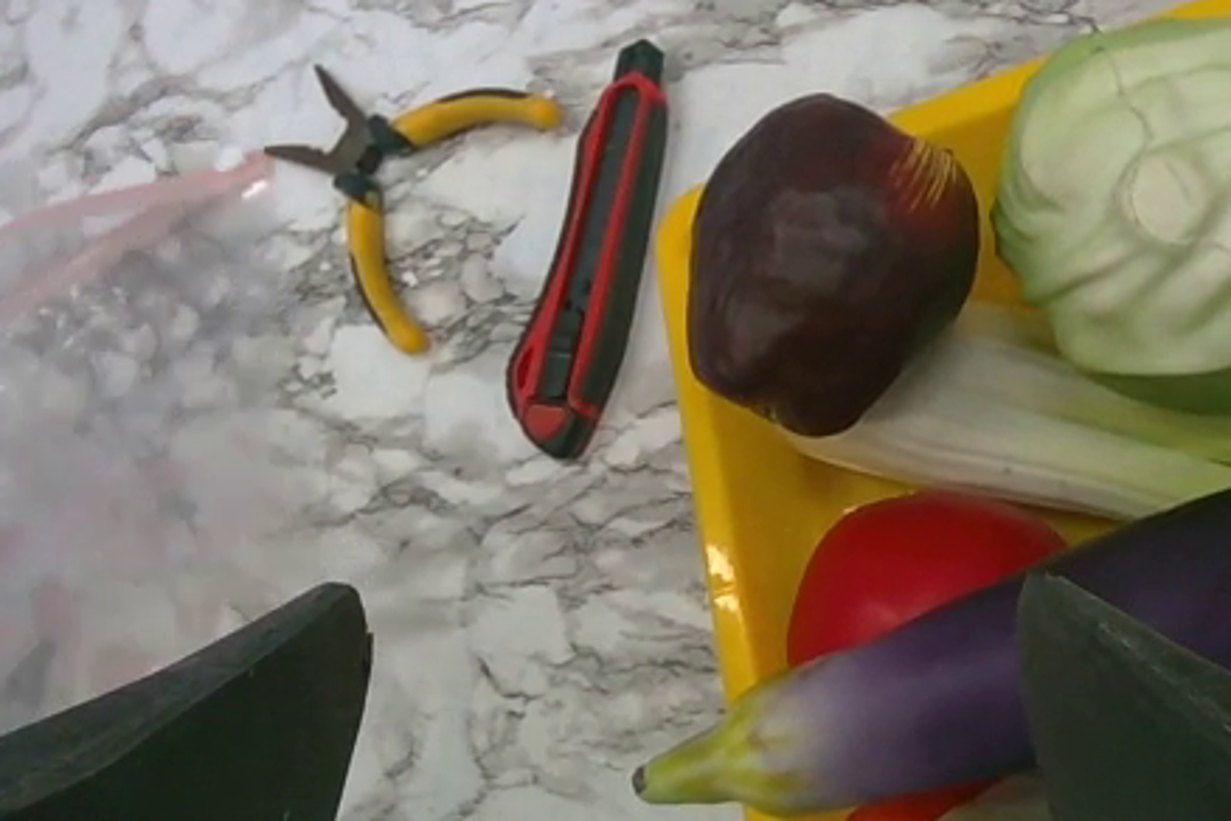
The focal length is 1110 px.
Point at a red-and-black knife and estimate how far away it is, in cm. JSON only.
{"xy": [566, 361], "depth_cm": 39.5}
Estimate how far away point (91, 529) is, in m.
0.509
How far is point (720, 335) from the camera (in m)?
0.276
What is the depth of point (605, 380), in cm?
40.2
